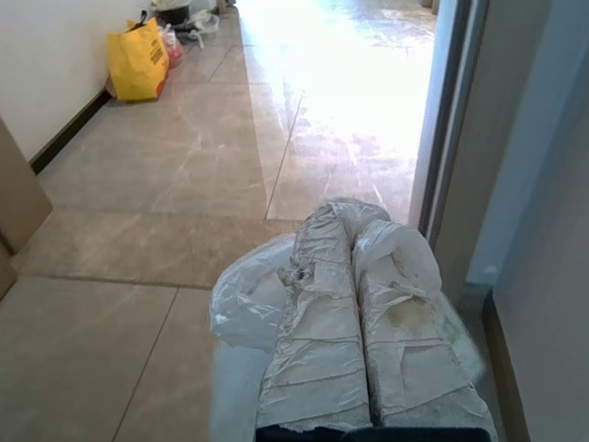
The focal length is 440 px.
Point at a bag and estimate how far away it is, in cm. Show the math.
Position in the image: (137, 58)
Edges: (108, 65), (164, 50)
Size in pixels = √((164 − 108)² + (65 − 50)²) = 58 px
Real size ≈ 22.7 cm
Depth = focal length × real size / size in pixels = 440 × 22.7 / 58 = 172.2 cm
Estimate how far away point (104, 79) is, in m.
1.740
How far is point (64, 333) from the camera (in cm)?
95.8
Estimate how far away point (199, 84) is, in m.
1.822
